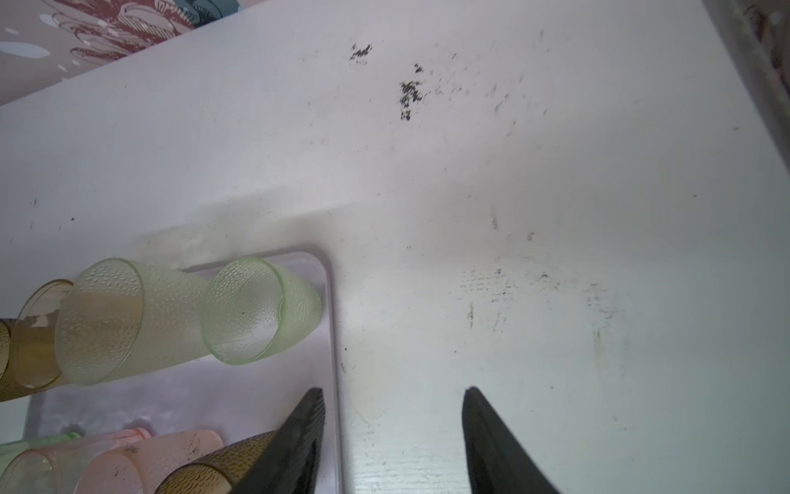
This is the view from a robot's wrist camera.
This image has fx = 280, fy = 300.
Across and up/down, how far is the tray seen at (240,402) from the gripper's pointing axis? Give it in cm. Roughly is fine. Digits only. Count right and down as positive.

[-15, 17]

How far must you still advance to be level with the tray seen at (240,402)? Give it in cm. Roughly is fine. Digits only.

12

